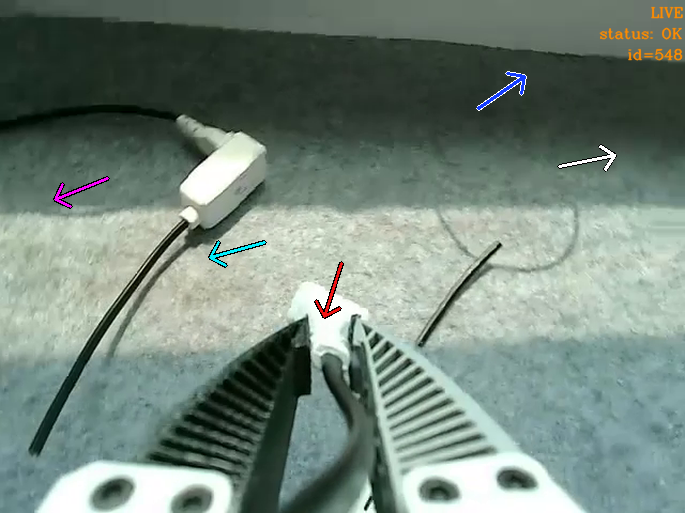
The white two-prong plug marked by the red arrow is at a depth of 14.2 cm.
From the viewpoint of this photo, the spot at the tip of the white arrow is 32.9 cm away.
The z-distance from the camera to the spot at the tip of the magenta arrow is 25.8 cm.
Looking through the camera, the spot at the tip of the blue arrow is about 35.1 cm away.
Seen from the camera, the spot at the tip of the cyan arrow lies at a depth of 25.5 cm.
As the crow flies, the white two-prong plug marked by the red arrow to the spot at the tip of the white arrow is 28.0 cm.
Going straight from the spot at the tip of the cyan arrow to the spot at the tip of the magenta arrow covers 8.8 cm.
